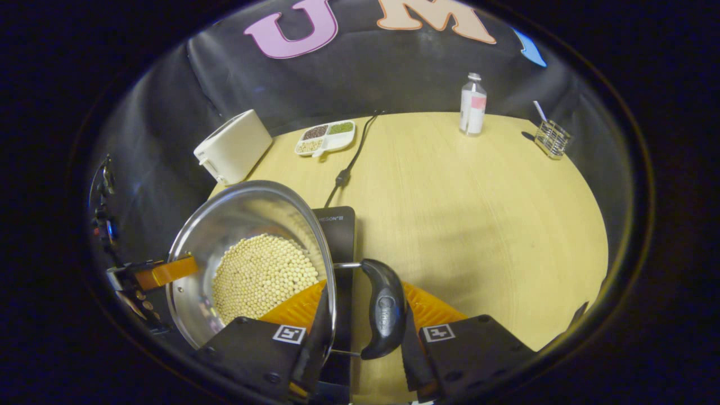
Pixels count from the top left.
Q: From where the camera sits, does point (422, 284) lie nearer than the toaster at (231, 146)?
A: Yes
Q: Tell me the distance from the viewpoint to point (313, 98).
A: 18.2 inches
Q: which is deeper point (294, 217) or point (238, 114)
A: Point (238, 114)
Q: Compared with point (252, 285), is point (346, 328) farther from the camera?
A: No
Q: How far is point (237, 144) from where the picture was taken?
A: 13.4 inches
